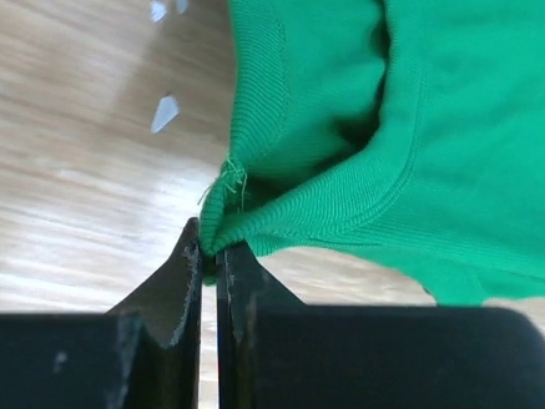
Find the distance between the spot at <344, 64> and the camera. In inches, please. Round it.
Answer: about 9 inches
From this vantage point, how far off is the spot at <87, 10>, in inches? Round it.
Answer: about 7 inches
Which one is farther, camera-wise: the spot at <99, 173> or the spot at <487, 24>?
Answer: the spot at <487, 24>
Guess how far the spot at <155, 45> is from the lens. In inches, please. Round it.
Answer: about 8 inches
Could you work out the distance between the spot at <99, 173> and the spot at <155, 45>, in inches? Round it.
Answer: about 2 inches
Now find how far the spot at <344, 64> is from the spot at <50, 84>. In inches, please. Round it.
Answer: about 5 inches
